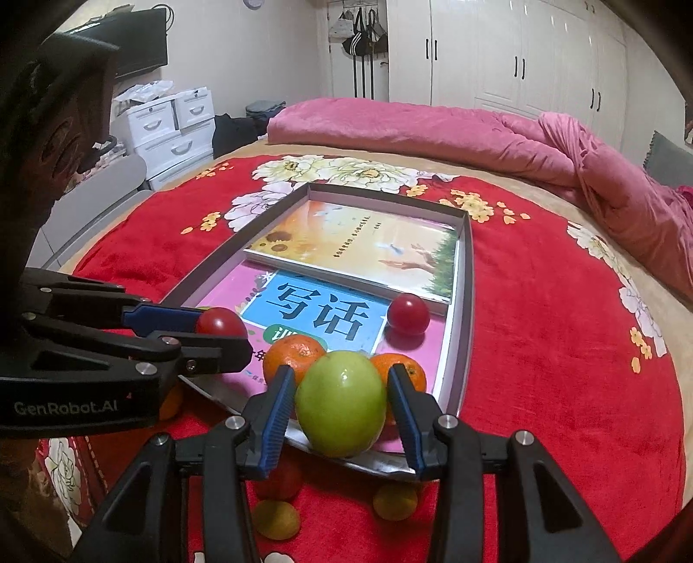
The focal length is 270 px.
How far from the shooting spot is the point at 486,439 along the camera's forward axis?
70 millimetres

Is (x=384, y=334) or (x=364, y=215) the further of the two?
(x=364, y=215)

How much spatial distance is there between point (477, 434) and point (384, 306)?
0.153 m

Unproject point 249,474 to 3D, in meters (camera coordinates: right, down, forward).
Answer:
(-0.028, 0.051, 0.064)

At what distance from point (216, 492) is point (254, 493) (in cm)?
9.7

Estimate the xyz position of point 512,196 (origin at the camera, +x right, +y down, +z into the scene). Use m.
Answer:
(0.290, -0.183, 0.364)

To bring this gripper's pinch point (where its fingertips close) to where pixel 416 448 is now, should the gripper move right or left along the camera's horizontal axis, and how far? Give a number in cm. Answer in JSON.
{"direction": "right", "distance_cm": 2.1}

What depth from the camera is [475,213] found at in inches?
12.85

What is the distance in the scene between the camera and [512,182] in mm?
489

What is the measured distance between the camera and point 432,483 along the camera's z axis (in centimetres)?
11.8

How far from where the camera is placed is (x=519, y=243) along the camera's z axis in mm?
273

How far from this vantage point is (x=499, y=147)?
0.491m

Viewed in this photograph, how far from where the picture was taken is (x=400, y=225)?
0.300 m

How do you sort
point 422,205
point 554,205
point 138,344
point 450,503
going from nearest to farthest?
point 450,503
point 138,344
point 422,205
point 554,205

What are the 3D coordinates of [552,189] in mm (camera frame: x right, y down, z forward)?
(548, -299, 488)

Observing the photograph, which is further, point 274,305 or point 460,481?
point 274,305

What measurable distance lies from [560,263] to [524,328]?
14.2cm

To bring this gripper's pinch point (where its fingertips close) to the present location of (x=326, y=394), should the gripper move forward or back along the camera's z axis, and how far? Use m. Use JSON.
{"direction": "back", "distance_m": 0.027}

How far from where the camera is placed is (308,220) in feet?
1.011

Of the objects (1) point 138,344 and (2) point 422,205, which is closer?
(1) point 138,344

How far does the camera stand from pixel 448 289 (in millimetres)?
213

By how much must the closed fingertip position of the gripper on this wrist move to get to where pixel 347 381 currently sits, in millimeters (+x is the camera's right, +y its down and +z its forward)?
(0, -5, -26)

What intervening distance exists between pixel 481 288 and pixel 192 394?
0.862 ft

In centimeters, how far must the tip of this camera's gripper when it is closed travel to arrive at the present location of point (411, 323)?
7.4

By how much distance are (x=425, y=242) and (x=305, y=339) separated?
0.187 metres

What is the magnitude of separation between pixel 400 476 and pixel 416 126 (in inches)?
28.65

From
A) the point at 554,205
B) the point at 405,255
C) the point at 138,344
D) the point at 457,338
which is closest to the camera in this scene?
the point at 138,344
